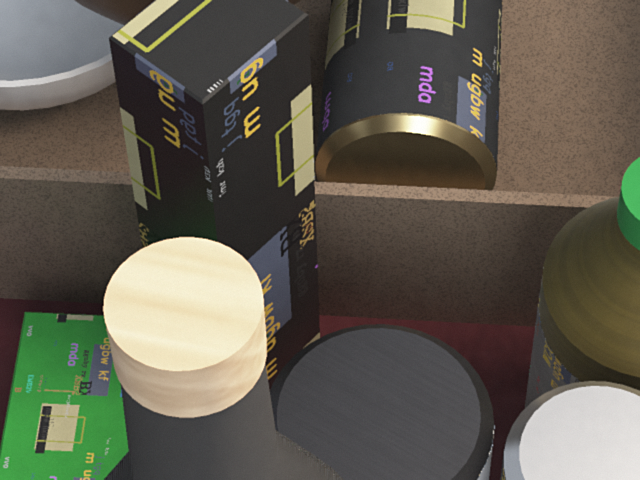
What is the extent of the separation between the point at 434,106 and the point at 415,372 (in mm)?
153

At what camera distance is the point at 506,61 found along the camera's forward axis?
0.79 metres

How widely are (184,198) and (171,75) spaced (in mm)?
55

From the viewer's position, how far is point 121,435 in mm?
655

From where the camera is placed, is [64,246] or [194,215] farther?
[64,246]

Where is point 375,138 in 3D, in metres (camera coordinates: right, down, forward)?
(0.020, -0.036, 0.699)

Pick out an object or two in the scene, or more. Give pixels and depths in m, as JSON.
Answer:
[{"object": "box", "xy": [227, 144], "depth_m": 0.563}]

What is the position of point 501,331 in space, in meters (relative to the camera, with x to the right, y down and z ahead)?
(0.066, 0.033, 0.723)

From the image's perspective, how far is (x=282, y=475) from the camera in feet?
1.39

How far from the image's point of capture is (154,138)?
1.888ft

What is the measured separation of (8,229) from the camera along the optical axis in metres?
0.70

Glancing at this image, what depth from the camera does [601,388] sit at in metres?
0.55

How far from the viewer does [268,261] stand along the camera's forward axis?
0.63 metres

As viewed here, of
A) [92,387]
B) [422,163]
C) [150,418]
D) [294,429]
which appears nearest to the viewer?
[150,418]

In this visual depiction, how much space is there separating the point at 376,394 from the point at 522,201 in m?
0.12

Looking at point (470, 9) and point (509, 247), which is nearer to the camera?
point (509, 247)

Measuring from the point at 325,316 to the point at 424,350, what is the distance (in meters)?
0.15

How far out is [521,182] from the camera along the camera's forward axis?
2.488 feet
